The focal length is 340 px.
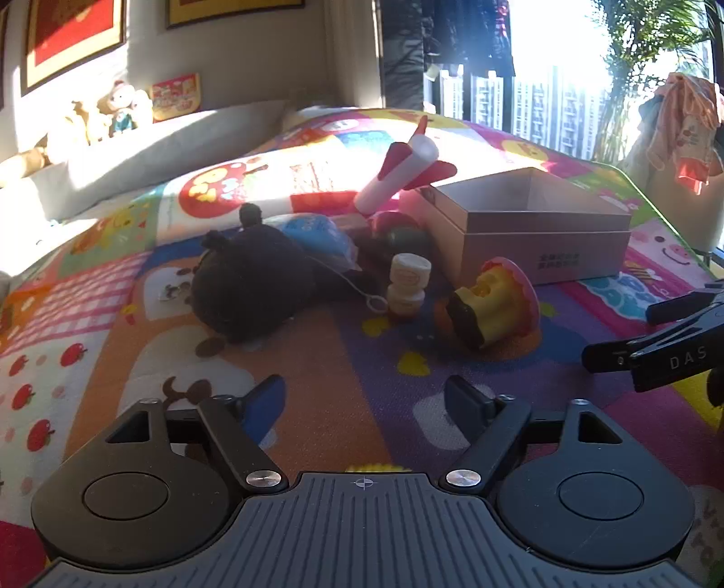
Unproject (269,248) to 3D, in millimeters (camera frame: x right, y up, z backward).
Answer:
(-62, 33, -214)

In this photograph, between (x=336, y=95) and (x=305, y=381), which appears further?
(x=336, y=95)

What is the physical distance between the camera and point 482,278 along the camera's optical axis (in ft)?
0.669

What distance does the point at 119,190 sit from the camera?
1162 millimetres

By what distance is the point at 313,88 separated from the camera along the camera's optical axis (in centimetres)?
142.3

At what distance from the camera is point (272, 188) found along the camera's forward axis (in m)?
0.461

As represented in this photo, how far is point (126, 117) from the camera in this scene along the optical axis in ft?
3.819

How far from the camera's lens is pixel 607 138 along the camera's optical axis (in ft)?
4.648

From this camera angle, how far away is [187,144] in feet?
3.976

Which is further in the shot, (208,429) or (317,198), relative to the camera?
(317,198)

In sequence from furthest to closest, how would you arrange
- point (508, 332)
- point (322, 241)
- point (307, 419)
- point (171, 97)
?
1. point (171, 97)
2. point (322, 241)
3. point (508, 332)
4. point (307, 419)

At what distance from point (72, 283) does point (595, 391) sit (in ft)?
1.902

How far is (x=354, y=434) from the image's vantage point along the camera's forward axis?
6.47 inches

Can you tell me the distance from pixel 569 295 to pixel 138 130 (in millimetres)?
1705

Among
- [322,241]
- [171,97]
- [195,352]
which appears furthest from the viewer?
[171,97]

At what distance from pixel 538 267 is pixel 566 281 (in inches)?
1.76

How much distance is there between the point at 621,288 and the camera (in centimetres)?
26.9

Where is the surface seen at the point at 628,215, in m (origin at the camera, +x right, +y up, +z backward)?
(0.263, 0.082, -0.253)

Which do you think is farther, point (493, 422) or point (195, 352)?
point (195, 352)

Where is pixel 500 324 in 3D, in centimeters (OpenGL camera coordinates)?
(8.3, -1.6, -19.3)

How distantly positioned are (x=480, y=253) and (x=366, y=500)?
0.227 meters

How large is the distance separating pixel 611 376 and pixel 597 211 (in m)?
0.216

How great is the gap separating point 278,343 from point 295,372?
32 mm
